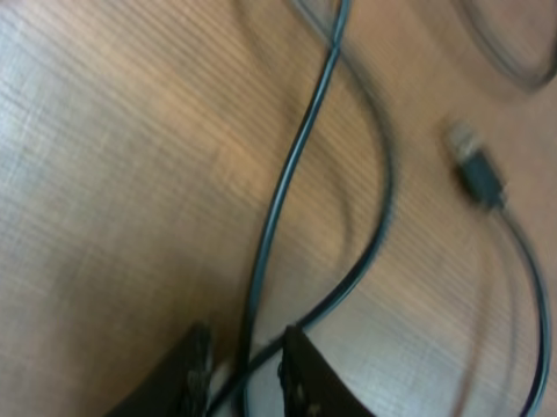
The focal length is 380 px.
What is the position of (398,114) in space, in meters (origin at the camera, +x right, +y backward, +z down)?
(0.042, -0.136, -0.033)

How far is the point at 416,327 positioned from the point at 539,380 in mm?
74

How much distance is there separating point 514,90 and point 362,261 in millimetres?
108

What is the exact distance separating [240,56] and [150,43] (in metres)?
0.026

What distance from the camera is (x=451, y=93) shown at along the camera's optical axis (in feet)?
0.489

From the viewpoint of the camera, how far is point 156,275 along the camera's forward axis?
0.311 feet

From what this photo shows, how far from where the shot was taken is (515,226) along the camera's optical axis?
6.39 inches

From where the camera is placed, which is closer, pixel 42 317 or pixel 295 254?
pixel 42 317

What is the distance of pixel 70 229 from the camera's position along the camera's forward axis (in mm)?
86

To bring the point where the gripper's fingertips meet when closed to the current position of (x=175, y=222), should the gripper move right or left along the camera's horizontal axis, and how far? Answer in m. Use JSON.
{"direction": "left", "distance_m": 0.019}

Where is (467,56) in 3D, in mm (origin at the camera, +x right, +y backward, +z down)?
(74, -154, -61)

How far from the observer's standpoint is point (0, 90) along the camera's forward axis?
0.265 ft

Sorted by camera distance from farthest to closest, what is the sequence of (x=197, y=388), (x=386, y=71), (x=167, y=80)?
(x=386, y=71)
(x=167, y=80)
(x=197, y=388)

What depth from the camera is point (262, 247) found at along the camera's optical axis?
0.108 metres

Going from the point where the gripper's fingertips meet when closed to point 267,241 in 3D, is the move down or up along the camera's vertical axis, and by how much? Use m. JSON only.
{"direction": "up", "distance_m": 0.024}

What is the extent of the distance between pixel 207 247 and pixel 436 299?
0.088 meters

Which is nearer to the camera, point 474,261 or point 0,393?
point 0,393

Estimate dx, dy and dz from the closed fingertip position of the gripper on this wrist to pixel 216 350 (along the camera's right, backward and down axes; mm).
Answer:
(-9, -6, 5)

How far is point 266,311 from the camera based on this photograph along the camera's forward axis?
0.108 meters

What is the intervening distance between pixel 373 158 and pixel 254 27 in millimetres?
57

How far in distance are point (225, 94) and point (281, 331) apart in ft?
0.232

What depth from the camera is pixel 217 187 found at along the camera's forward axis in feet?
0.341

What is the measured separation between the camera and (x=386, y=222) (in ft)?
0.429

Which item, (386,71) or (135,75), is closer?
(135,75)

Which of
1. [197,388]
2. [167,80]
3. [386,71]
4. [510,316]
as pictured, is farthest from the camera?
[510,316]

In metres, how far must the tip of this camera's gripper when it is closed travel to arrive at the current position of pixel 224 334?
0.010

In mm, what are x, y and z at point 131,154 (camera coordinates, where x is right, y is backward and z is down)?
(-38, -94, -14)
